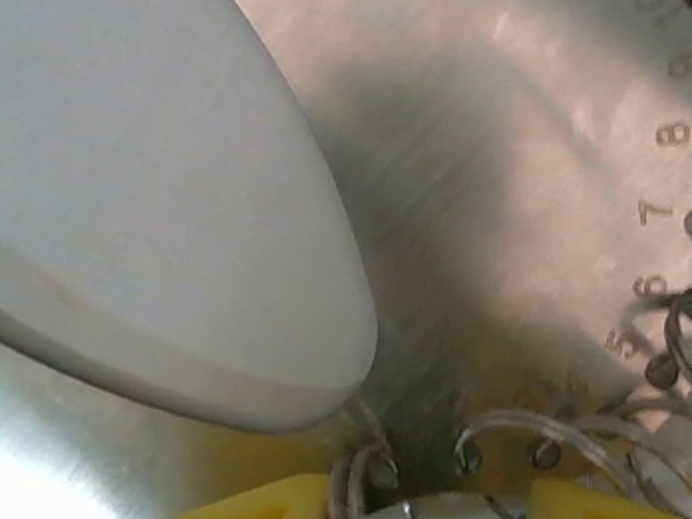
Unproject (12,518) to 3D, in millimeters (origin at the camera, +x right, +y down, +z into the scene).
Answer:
(-41, 32, 103)

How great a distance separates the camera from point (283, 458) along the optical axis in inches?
3.95

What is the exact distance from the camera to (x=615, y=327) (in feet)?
0.317

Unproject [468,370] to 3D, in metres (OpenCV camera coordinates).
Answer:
(0.016, 0.014, 0.098)

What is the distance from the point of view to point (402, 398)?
99 mm

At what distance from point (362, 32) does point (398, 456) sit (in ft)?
0.173

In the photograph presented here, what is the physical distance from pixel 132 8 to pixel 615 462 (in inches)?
3.21

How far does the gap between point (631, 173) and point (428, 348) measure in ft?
0.110

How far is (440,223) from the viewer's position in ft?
0.315

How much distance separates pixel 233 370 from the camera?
0.099 metres

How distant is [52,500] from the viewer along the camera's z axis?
4.02 inches

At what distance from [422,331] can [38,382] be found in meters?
0.048

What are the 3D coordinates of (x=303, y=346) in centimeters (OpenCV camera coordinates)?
(-0.5, 1.1, 9.9)

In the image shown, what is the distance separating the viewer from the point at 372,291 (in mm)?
97

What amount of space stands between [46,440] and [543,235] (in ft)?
0.219

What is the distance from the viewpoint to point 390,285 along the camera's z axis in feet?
0.318

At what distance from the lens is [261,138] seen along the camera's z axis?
0.096m

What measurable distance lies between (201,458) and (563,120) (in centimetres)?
6.2
